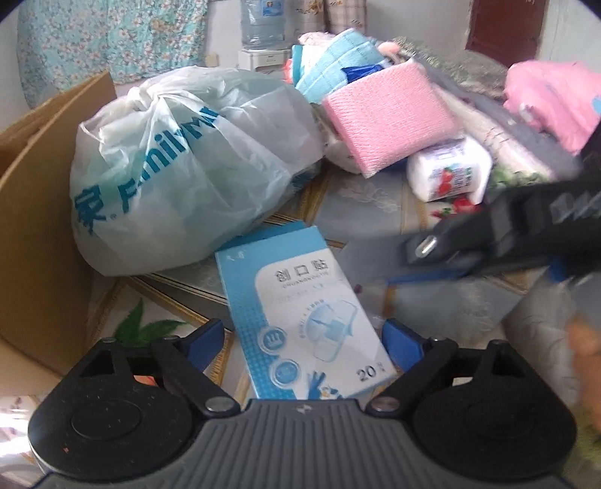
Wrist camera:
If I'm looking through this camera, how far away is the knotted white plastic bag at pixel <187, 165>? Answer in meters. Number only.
0.153
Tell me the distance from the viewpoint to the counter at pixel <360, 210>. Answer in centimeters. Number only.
24.1
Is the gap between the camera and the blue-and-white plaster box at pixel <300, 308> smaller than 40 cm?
yes
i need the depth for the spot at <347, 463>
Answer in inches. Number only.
1.7
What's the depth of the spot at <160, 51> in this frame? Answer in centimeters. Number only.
118.3
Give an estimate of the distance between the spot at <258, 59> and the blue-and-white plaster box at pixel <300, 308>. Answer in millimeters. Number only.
1683
